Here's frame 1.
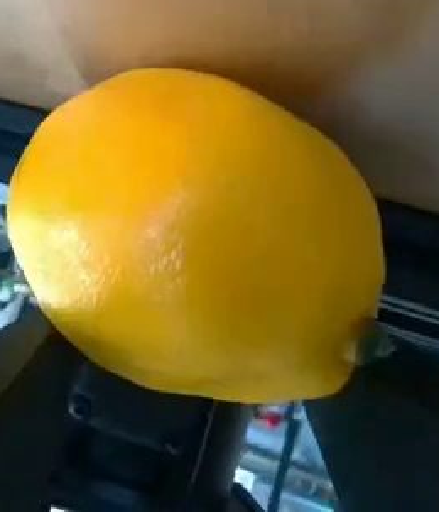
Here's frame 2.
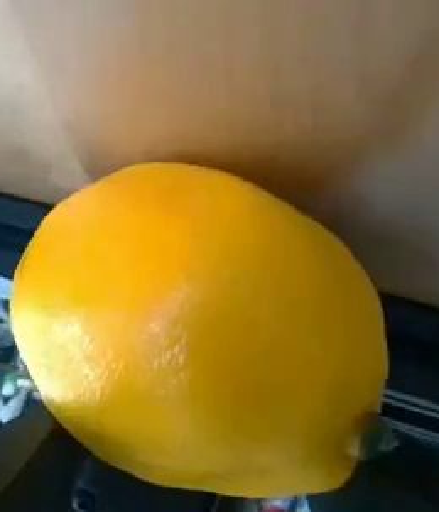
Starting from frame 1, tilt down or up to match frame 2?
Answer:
up
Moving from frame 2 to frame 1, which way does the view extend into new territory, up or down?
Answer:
down
